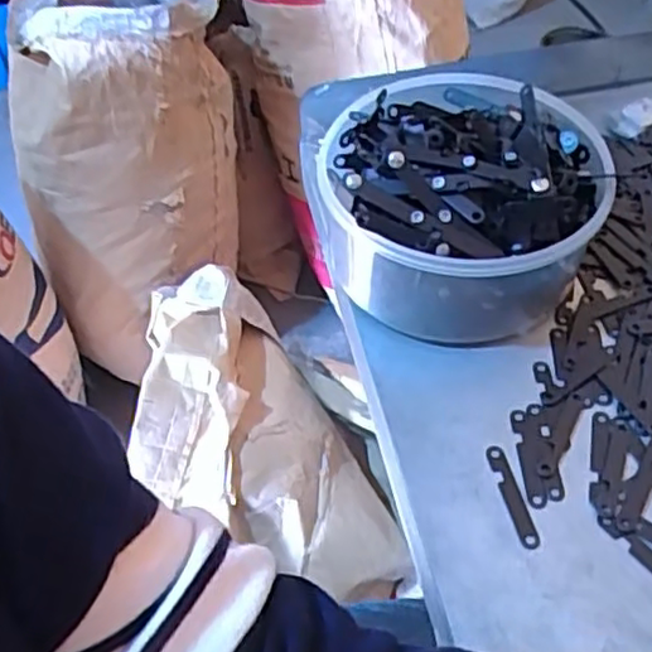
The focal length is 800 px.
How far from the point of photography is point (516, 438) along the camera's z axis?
1.292 feet

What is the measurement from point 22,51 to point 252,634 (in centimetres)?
105.9

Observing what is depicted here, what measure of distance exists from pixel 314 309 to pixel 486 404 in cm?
115.4

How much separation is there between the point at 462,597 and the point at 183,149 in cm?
93.5

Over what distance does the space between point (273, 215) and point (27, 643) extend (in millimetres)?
1348

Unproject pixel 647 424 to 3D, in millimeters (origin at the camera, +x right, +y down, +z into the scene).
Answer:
(156, 48, 392)

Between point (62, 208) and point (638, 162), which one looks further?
point (62, 208)

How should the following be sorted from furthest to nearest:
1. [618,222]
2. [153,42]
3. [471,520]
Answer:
[153,42]
[618,222]
[471,520]

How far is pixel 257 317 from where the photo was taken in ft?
3.892

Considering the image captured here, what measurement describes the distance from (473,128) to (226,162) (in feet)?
2.894

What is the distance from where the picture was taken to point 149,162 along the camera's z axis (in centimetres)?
109.6

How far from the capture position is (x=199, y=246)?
1.292 meters

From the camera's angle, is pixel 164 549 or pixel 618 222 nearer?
pixel 164 549

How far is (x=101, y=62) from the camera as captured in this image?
102.5cm

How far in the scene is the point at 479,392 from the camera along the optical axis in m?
0.414

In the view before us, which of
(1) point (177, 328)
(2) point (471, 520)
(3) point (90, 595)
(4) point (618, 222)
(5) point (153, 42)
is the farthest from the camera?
(1) point (177, 328)

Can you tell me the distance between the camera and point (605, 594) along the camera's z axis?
13.53 inches

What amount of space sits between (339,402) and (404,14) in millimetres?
564

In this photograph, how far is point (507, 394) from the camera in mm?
410

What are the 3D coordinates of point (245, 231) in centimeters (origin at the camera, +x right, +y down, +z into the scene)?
(-16.1, -18.8, 160.2)

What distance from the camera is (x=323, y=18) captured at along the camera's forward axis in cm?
117.7

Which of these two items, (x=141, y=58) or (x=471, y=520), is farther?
(x=141, y=58)

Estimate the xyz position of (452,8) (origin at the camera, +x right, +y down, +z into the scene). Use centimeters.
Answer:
(18.4, -46.4, 118.3)
